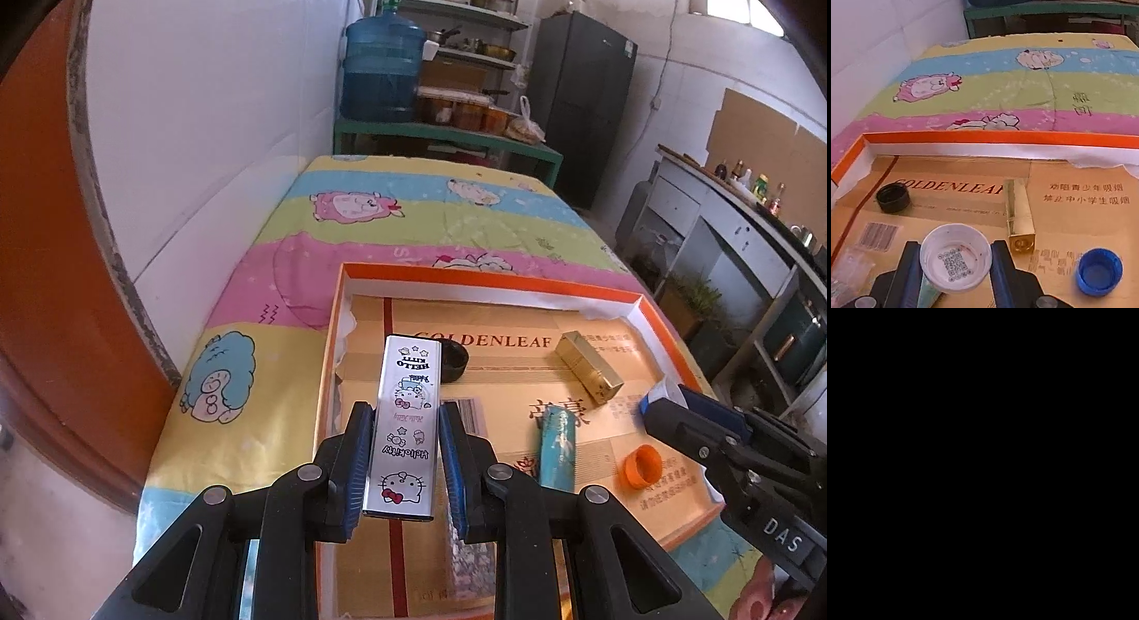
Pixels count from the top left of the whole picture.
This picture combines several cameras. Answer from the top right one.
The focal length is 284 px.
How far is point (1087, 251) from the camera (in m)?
0.164
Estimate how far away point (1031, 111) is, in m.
0.331
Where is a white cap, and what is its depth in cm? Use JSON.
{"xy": [956, 264], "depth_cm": 11.5}
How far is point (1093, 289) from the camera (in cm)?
14.9
